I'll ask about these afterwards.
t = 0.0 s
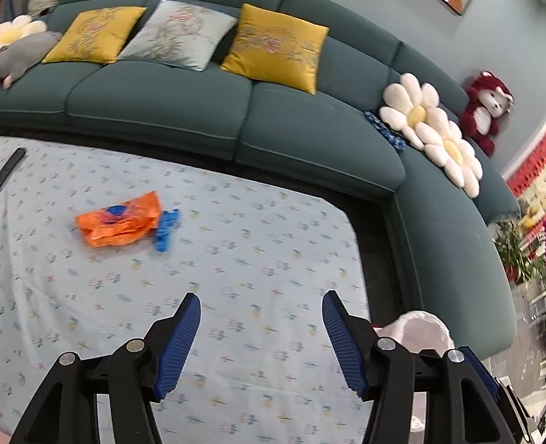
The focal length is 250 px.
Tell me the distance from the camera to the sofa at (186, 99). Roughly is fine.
about 75 centimeters

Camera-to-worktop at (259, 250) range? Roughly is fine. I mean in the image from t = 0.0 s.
about 43 centimeters

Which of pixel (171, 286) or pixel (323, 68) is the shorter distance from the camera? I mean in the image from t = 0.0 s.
pixel (171, 286)

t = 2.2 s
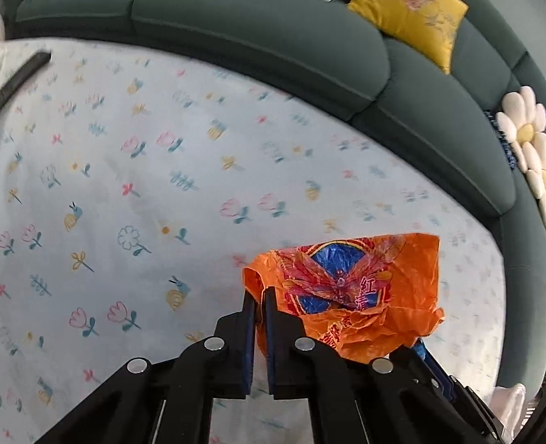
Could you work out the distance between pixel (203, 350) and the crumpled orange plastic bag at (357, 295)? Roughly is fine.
about 11 centimeters

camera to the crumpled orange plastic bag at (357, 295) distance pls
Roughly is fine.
about 15 centimeters

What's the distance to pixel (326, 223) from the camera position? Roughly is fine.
about 21 centimeters

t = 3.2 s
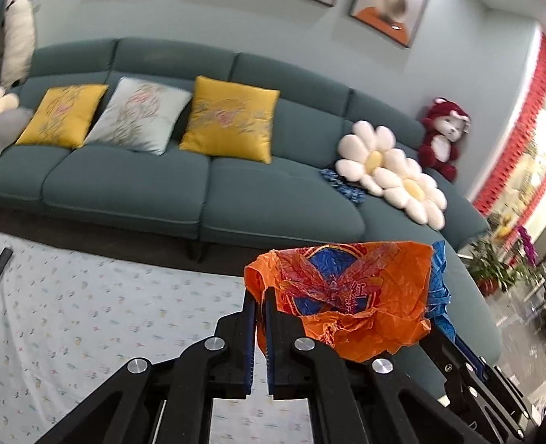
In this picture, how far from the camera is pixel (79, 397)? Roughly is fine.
about 26 centimeters

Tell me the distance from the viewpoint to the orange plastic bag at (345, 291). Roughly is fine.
about 15 centimeters

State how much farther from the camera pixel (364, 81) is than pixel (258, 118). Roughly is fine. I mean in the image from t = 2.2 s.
about 29 centimeters

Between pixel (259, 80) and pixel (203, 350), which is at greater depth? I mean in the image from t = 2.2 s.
pixel (259, 80)

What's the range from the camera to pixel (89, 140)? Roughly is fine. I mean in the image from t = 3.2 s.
about 90 centimeters

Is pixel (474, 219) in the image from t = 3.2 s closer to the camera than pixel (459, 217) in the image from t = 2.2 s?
no

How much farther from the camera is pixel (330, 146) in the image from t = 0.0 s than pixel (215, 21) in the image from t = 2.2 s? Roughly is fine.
43 centimeters

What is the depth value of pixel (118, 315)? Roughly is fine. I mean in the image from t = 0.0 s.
about 28 centimeters

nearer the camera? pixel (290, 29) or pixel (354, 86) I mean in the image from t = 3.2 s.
pixel (290, 29)

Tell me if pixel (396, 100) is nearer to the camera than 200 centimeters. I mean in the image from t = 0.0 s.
yes

